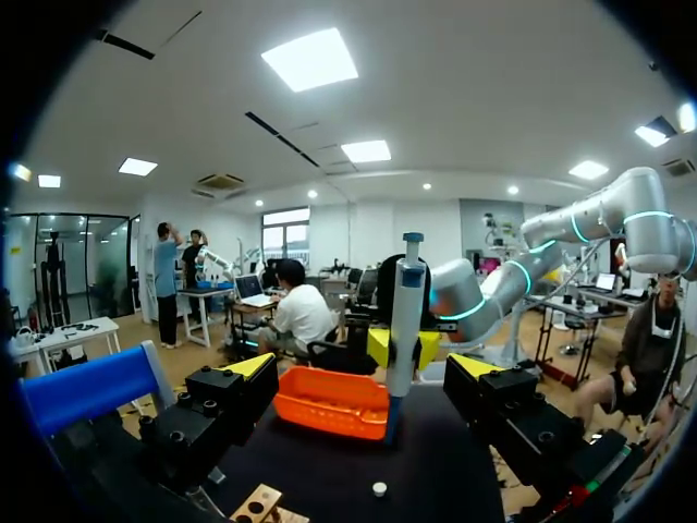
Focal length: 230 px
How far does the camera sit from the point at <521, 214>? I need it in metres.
4.57
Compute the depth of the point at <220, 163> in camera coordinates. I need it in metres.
2.71
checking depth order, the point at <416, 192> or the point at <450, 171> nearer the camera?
point at <450, 171>
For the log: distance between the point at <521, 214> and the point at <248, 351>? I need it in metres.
6.15
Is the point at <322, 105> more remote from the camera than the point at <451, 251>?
No.
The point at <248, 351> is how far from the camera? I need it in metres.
2.27
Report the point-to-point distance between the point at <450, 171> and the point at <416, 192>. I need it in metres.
1.32
